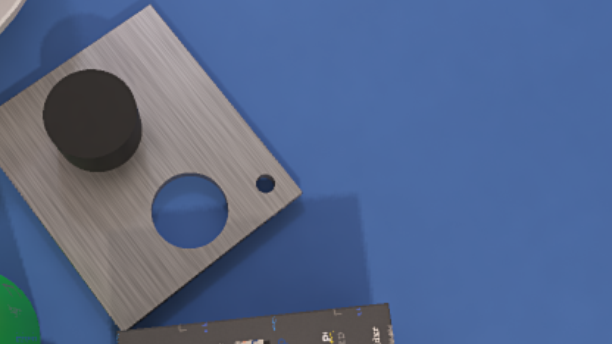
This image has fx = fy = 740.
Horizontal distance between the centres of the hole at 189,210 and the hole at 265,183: 0.041 m
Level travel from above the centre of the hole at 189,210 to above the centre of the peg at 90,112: 0.063 m
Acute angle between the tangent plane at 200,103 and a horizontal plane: 0 deg
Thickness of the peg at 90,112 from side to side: 0.044 m
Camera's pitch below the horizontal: 76 deg
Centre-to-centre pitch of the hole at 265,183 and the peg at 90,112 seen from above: 0.090 m
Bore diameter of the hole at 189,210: 0.039 m
